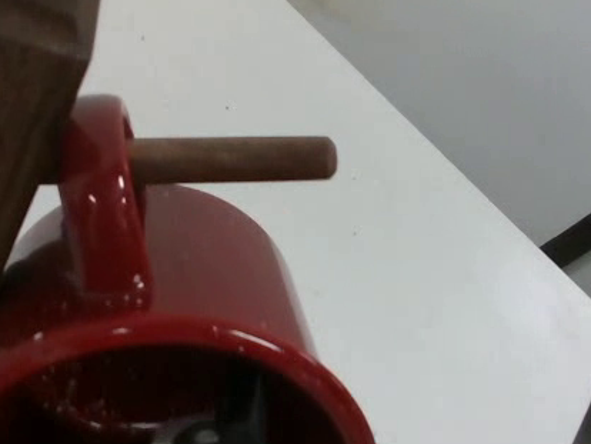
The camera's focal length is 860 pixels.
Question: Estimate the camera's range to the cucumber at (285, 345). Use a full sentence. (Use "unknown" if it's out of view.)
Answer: unknown

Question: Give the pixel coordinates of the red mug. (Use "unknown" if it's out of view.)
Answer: (206, 287)

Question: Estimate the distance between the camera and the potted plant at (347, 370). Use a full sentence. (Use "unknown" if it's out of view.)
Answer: unknown

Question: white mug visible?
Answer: No

